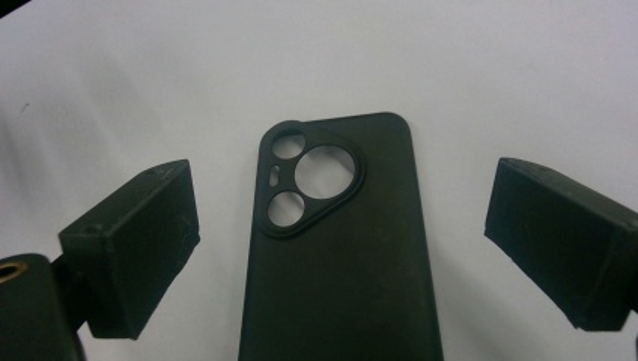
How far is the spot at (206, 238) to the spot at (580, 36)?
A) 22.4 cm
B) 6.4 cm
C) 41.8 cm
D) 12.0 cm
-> A) 22.4 cm
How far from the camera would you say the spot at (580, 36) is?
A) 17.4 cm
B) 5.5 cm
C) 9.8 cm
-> A) 17.4 cm
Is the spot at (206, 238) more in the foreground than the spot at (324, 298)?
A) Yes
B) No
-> B) No
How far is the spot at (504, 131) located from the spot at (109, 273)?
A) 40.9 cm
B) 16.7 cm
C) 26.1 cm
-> B) 16.7 cm
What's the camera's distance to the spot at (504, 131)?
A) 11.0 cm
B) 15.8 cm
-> B) 15.8 cm
